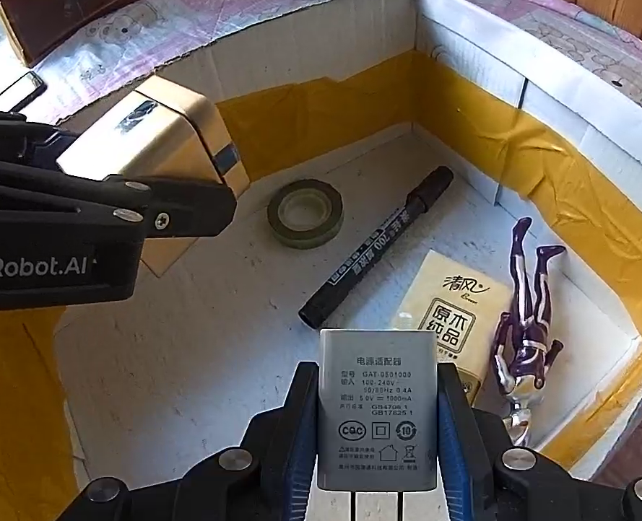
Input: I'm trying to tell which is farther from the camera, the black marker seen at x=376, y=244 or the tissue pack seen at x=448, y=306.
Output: black marker
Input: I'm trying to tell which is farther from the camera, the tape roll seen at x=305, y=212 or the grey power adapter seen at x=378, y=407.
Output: tape roll
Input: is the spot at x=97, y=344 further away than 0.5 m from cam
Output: No
